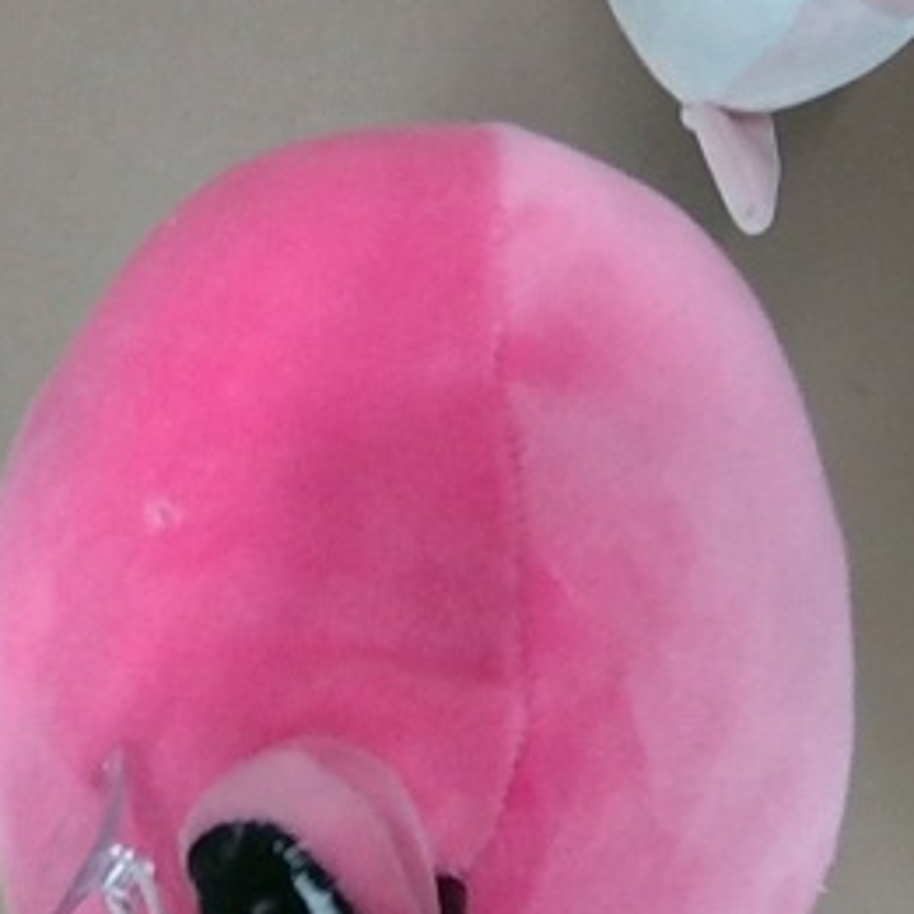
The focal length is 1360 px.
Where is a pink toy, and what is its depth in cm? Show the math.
Pixel: (411, 555)
Opposite edges: (11, 901), (803, 424)
Span in pixels = √((803 − 11)² + (901 − 424)²) = 925 px
Actual span ≈ 12.7 cm
Depth = focal length × actual span ÷ span in pixels = 1360 × 12.7 ÷ 925 = 18.7 cm
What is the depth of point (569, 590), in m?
0.176
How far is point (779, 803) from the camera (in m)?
0.183
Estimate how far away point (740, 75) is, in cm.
35.5
